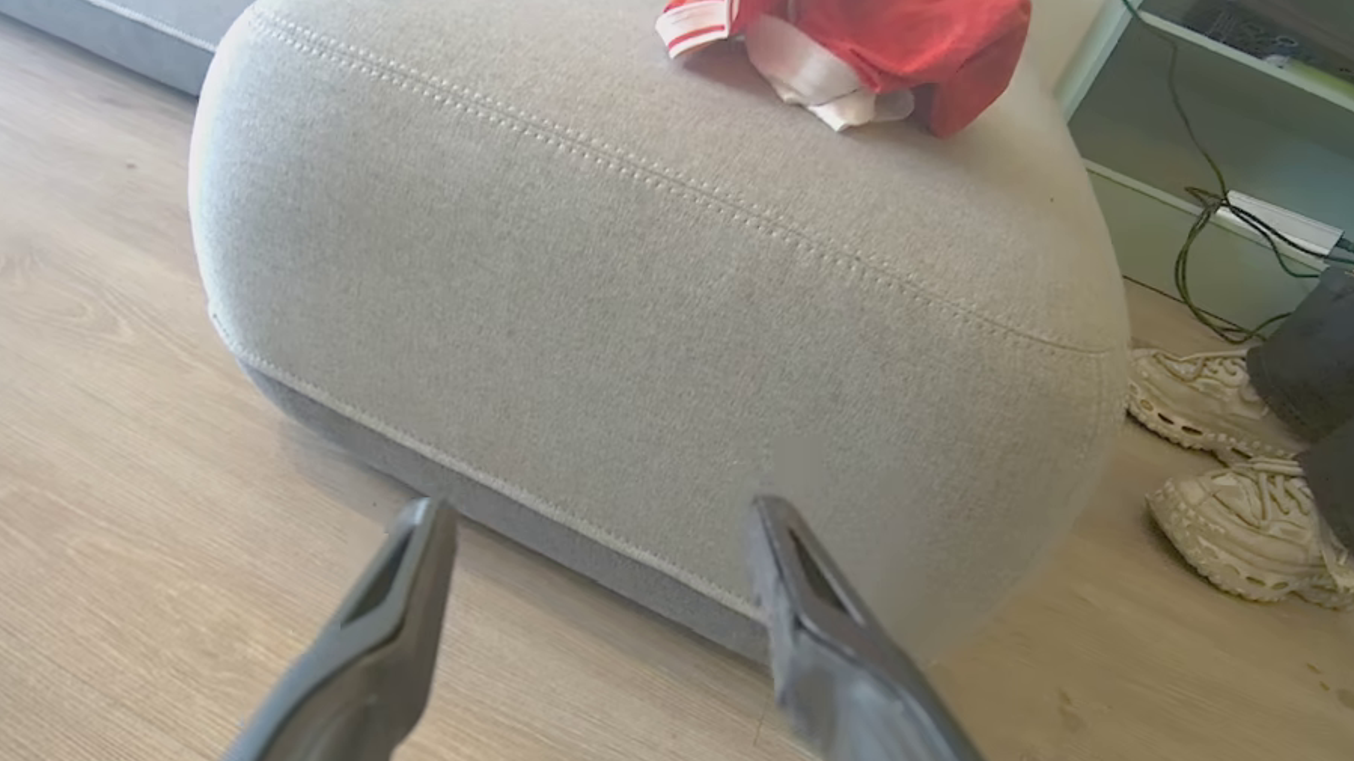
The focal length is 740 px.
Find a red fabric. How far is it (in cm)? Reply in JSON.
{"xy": [913, 6], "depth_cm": 35.8}
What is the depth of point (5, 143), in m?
0.81
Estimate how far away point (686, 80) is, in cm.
39.1
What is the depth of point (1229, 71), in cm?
112.7
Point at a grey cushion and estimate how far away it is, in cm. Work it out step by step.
Pixel: (652, 300)
Endpoints: (209, 75), (1104, 453)
Span in the image = √((1104 - 209)² + (453 - 75)²) = 972 px
True span ≈ 52.4 cm
Depth = focal length · true span / span in the image = 740 · 52.4 / 972 = 39.9 cm
